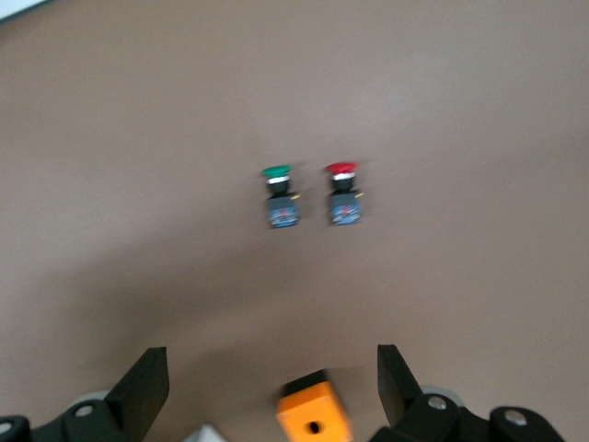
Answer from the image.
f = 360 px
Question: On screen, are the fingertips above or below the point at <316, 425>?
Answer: above

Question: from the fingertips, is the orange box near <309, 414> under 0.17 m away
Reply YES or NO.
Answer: NO

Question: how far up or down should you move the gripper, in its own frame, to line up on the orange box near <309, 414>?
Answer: down 0.236 m

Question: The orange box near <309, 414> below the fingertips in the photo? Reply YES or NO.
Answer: YES

